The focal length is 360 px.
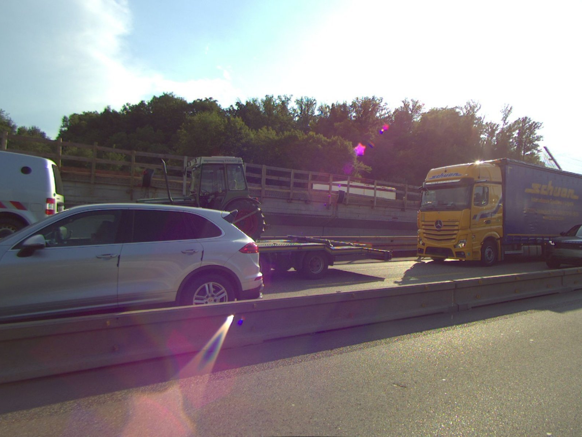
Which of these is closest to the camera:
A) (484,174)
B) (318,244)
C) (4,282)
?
(4,282)

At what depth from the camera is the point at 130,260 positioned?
15.3ft

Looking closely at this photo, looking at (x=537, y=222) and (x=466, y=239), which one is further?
(x=537, y=222)

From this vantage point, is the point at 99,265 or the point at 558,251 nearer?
the point at 99,265

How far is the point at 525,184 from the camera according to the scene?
14.5 metres

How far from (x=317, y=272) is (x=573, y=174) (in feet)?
49.8

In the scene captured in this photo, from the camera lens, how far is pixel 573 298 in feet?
23.1

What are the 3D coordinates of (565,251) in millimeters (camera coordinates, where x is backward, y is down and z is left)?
(-12243, 1140, -9732)

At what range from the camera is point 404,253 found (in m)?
17.4

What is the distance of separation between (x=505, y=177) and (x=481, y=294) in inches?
358

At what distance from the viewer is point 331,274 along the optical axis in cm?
980

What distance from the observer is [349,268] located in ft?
36.0

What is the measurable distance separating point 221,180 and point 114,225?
13.3ft

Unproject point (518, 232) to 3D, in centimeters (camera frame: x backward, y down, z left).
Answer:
(-1414, 54, -925)

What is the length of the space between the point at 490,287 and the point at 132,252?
20.8ft

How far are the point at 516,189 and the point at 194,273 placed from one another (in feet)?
46.0

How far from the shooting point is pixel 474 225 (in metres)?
12.9

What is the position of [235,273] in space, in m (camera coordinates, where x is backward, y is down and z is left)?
(-5.36, 0.78, 0.81)

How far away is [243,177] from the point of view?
9.25 meters

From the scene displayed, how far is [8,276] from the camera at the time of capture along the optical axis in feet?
13.4

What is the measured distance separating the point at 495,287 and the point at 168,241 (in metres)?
6.18

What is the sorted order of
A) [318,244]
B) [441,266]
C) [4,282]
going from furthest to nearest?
[441,266] > [318,244] > [4,282]

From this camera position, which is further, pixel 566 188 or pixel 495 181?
pixel 566 188
